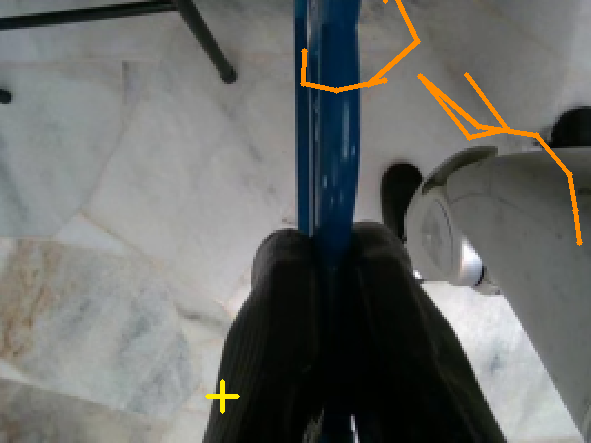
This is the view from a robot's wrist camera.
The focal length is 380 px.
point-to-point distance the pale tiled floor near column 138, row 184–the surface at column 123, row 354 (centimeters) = 34.1
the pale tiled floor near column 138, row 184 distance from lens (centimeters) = 66.2
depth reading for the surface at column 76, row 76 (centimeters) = 64.7
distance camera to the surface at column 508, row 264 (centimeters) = 20.0
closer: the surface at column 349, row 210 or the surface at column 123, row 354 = surface at column 349, row 210
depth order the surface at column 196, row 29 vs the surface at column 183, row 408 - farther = surface at column 183, row 408
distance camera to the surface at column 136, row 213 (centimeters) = 67.3
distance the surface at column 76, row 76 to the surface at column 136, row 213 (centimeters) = 25.8
